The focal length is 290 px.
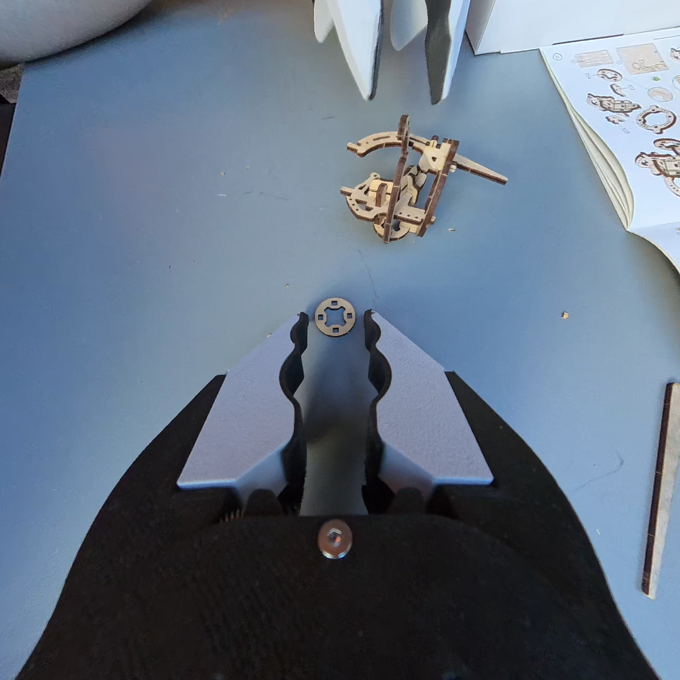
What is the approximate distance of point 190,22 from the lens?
22.1cm

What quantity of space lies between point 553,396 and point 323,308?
0.126m

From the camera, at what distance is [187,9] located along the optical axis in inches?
8.85

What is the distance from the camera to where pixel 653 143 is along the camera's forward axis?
0.561 feet

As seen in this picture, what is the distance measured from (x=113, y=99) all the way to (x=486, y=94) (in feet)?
0.857

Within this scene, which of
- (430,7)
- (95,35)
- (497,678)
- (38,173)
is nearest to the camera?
(497,678)

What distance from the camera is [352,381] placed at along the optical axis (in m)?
0.148

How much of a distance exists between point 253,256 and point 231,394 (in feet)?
0.348

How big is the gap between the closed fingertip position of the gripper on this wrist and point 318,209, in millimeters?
71

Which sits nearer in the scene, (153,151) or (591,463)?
(591,463)

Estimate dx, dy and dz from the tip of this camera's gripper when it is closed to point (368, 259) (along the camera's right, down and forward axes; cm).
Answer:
(1.8, -3.4, 1.3)

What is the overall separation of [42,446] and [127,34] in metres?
0.298

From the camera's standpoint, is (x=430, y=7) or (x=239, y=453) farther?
(x=430, y=7)

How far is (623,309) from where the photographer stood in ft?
0.508

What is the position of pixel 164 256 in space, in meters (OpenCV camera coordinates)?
(-0.103, -0.049, 0.168)

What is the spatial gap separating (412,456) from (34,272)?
0.229 metres

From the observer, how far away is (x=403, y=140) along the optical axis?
13.1 centimetres

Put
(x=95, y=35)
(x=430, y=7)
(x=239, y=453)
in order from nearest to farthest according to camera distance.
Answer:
1. (x=239, y=453)
2. (x=430, y=7)
3. (x=95, y=35)

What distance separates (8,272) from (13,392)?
7.3cm

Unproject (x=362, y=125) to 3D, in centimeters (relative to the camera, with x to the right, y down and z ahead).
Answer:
(1.5, -14.4, 19.2)

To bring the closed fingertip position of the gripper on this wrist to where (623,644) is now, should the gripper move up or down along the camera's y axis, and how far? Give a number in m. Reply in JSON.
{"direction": "down", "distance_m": 0.058}

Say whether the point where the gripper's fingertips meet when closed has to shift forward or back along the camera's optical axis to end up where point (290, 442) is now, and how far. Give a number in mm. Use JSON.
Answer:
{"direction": "back", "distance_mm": 82}

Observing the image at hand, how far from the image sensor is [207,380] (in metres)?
0.149

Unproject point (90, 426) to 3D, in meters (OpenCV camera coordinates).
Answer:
(-0.126, 0.044, 0.143)

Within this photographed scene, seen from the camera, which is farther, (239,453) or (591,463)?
(591,463)

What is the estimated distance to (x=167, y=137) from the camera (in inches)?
7.55

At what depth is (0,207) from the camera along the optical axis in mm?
179
